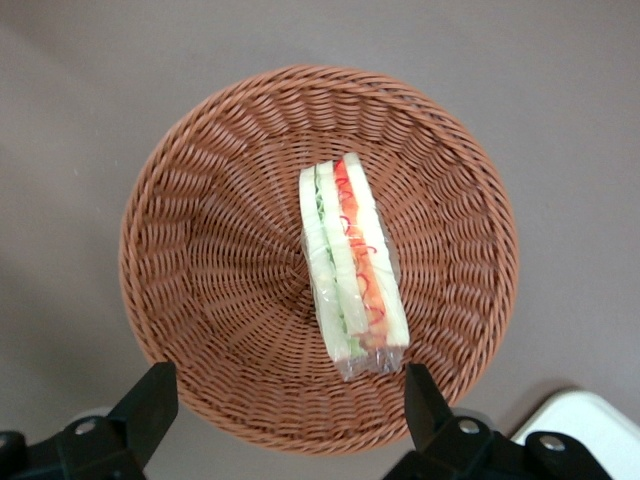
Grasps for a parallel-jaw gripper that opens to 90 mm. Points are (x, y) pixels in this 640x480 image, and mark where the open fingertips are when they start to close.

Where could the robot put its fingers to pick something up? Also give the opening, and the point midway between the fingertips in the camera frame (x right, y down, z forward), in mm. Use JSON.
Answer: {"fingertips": [[296, 303], [415, 269]], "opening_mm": 76, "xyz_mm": [20, 26, 239]}

